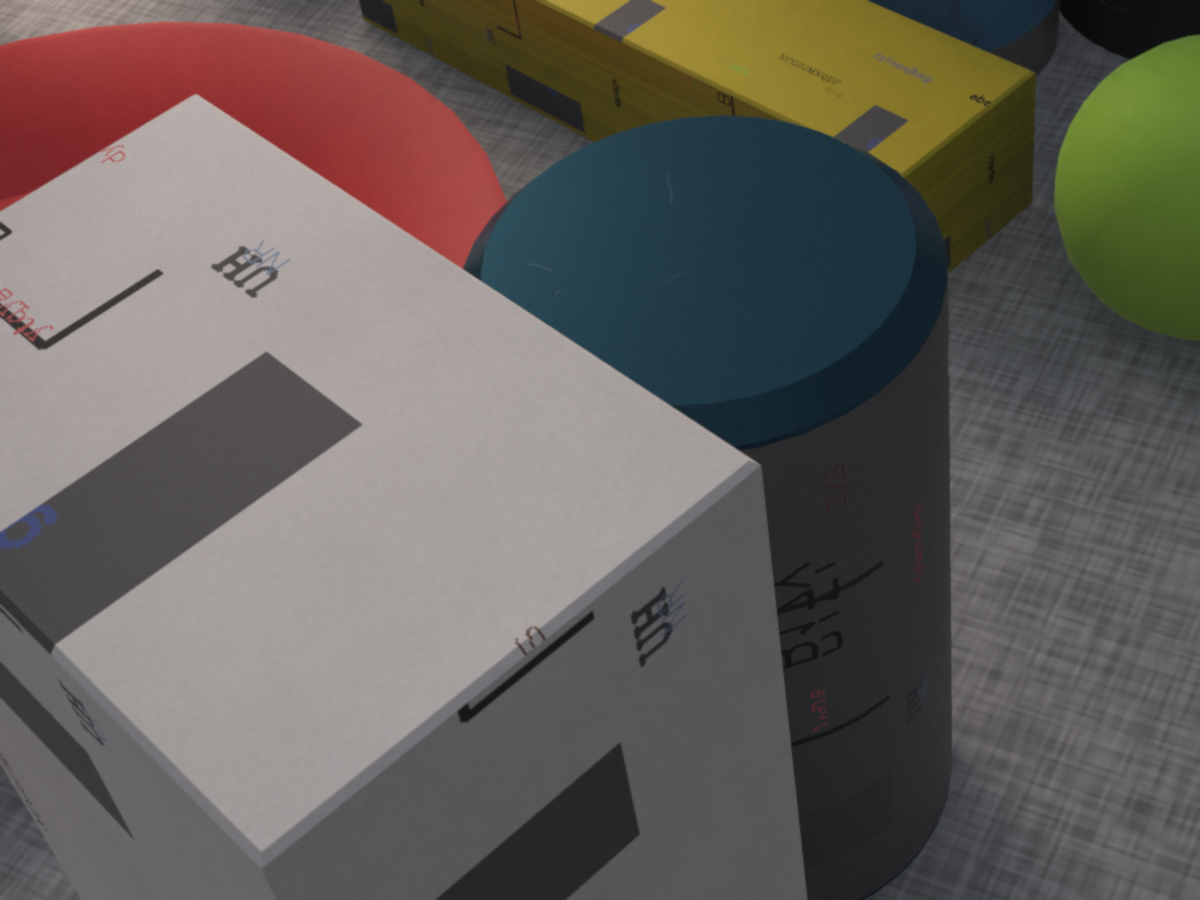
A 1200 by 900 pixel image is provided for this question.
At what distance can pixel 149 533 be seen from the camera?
0.198 m

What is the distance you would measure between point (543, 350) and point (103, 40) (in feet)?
1.123

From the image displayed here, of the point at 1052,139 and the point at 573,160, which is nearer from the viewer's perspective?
the point at 573,160

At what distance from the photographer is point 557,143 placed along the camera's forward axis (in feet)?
1.602

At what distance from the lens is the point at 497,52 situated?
49.4cm

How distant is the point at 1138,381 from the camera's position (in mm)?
409

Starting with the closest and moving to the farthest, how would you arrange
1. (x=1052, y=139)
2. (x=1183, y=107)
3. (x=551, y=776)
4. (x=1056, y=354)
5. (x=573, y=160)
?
(x=551, y=776), (x=573, y=160), (x=1183, y=107), (x=1056, y=354), (x=1052, y=139)

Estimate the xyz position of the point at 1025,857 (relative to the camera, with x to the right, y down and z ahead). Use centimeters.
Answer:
(7.1, 6.8, 33.8)

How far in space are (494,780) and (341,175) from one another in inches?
11.98

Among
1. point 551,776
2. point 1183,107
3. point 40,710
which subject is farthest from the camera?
point 1183,107

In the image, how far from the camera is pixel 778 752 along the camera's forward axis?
0.745 feet

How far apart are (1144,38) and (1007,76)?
0.228ft

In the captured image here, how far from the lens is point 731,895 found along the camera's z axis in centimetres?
23.6

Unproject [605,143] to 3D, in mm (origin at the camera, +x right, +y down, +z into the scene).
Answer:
(1, -44, 287)

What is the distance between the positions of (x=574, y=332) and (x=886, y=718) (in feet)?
0.271

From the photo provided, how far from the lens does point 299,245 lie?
0.741ft

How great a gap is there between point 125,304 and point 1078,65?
1.044 ft

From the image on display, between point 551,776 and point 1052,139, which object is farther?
point 1052,139

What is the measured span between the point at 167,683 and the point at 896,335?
0.110 metres

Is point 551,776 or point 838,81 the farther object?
point 838,81

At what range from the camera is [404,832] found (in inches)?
7.19

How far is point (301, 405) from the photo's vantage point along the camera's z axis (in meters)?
0.208

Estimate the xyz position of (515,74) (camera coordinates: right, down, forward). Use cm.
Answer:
(-2.1, -9.2, 49.4)
